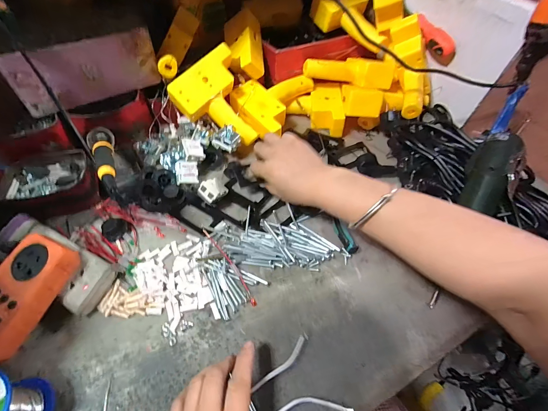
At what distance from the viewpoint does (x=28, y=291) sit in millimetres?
269

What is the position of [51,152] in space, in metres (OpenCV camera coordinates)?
(-0.348, -0.083, 0.407)

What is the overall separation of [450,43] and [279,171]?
416 mm

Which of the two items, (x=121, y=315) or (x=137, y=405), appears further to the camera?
(x=121, y=315)

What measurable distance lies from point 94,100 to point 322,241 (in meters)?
0.42

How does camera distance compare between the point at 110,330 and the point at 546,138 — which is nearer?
the point at 110,330

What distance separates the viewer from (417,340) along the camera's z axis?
309mm

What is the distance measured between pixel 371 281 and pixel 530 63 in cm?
41.4

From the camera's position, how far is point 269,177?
0.36 meters

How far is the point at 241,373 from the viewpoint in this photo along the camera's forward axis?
0.778ft

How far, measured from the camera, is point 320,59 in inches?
20.85

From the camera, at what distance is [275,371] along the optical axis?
269mm

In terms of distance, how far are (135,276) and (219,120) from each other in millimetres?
281

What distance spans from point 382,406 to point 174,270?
365 mm

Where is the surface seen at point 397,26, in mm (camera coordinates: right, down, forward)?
(208, -304, 470)

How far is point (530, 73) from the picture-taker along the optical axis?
435mm

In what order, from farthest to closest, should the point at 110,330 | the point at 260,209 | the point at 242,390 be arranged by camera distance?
the point at 260,209
the point at 110,330
the point at 242,390

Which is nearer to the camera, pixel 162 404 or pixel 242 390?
pixel 242 390

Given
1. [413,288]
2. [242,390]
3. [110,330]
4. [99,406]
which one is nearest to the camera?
[242,390]

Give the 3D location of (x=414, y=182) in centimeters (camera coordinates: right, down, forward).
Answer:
(20.6, -3.4, 40.7)

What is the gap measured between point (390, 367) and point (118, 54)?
563 mm

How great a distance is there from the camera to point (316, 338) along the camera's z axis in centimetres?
30.6

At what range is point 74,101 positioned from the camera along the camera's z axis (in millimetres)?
407
